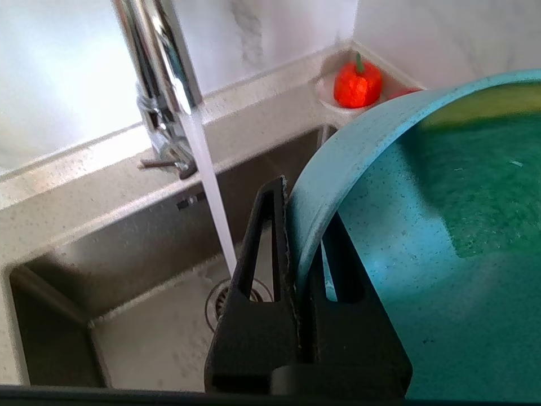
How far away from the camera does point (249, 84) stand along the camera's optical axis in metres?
0.511

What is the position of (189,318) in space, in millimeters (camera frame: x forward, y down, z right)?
(588, 186, -133)

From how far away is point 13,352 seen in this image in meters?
0.354

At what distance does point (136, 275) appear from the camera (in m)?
0.546

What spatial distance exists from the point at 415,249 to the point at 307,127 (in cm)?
35.8

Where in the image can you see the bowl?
(457,327)

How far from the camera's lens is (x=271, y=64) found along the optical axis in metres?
0.515

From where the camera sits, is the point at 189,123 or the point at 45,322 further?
the point at 45,322

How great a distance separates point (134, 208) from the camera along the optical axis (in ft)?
1.470

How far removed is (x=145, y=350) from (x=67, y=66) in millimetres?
415

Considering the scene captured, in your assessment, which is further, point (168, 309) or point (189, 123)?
point (168, 309)

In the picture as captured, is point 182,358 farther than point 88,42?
Yes

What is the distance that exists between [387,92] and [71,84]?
399 mm

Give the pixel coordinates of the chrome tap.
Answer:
(157,67)

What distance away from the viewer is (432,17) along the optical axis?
0.431 meters

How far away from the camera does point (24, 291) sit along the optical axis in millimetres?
407

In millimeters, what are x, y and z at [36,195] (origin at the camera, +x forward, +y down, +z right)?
(450, -10, -296)

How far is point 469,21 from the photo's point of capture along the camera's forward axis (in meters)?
0.397

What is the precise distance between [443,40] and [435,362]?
387 millimetres
